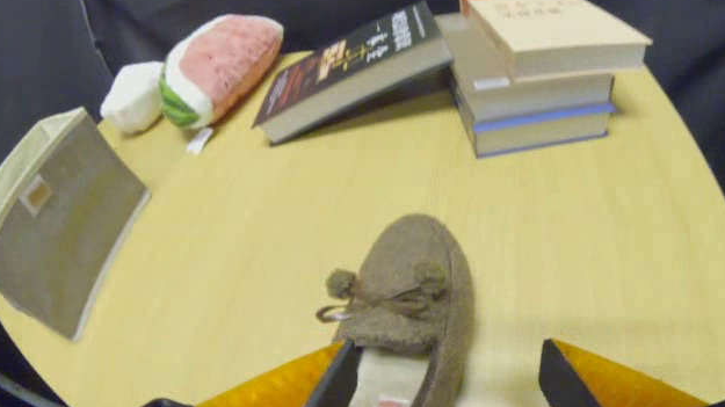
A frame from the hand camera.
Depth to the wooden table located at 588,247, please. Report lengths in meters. 0.264 m from the camera.
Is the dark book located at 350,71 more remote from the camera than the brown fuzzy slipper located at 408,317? yes
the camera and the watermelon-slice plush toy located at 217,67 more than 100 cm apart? no
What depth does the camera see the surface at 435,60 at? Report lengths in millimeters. 382 mm, roughly.
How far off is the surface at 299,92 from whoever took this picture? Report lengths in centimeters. 45.8 cm or so.
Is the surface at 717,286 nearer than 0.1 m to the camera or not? no
